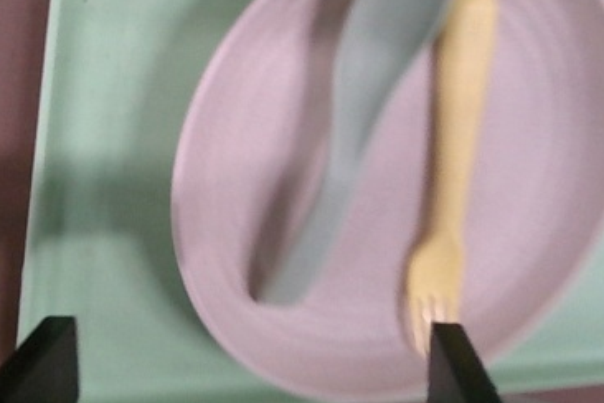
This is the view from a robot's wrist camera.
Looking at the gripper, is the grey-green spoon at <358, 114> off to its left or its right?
I'd say right.
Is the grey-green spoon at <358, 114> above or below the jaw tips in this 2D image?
In the 2D image, the grey-green spoon at <358, 114> is above the jaw tips.
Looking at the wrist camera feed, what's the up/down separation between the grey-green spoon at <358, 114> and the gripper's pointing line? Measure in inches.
Nudge it 2.3 inches up.
